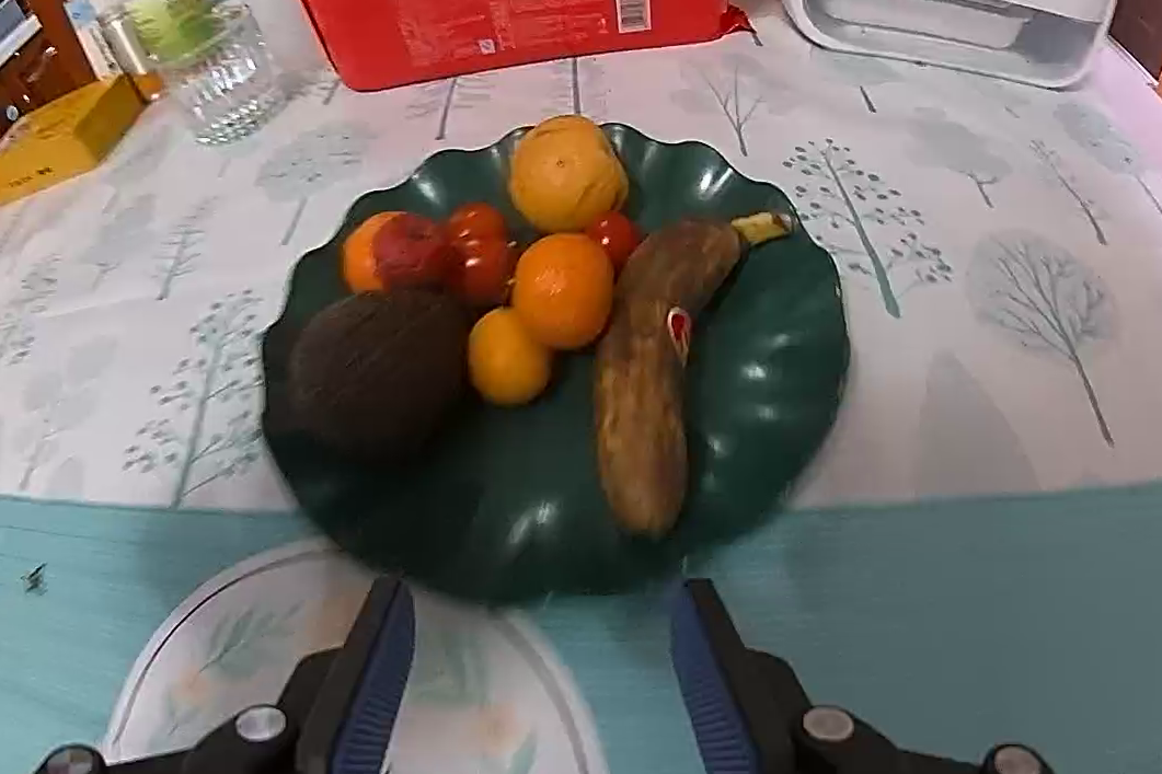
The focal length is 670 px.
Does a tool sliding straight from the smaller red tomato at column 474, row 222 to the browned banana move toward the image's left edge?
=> no
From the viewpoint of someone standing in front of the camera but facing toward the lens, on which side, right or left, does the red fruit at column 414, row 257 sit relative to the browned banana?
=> right
